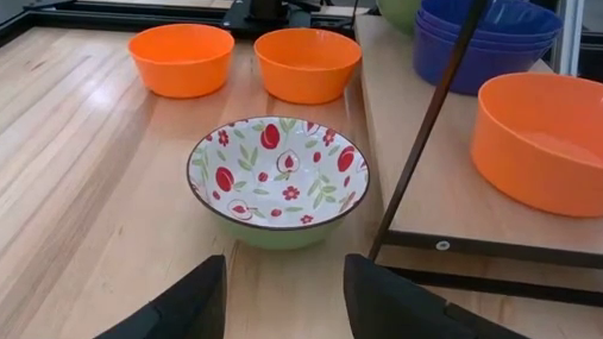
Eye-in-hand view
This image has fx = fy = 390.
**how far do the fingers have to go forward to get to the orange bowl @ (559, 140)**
19.1 cm

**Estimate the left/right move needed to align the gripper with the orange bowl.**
22.0 cm right

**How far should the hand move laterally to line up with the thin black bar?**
7.1 cm right

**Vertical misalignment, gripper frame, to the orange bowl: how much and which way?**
0.6 cm up

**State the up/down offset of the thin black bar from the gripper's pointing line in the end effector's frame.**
2.0 cm up

